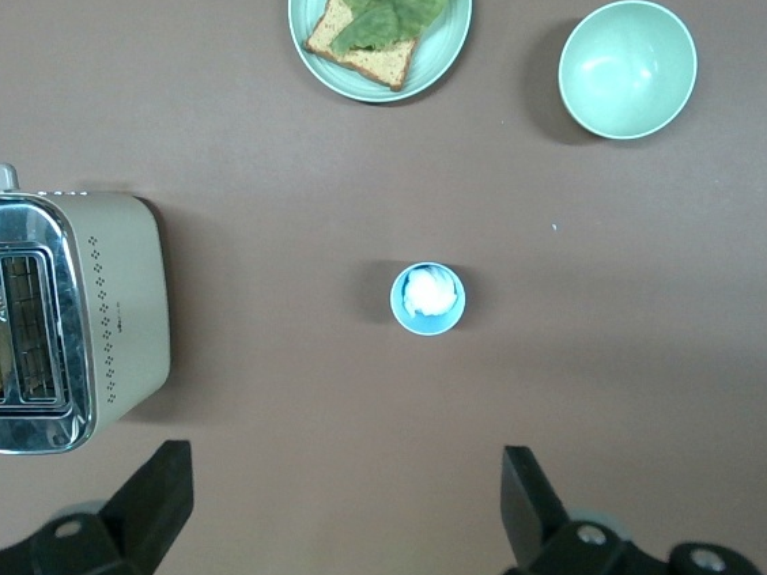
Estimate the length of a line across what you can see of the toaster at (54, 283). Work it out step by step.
Real size ≈ 24.9 cm
Opposite edges: (51, 192), (61, 452)
Size in the image = √((61 − 51)² + (452 − 192)²) = 260 px
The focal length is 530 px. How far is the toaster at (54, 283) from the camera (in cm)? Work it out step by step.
Distance from the camera = focal length × real size ÷ size in the image = 530 × 24.9 ÷ 260 = 50.8 cm
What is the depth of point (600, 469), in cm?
64.5
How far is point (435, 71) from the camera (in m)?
0.576
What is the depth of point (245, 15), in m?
0.597
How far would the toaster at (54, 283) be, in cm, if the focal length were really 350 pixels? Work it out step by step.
Distance from the camera = focal length × real size ÷ size in the image = 350 × 24.9 ÷ 260 = 33.5 cm
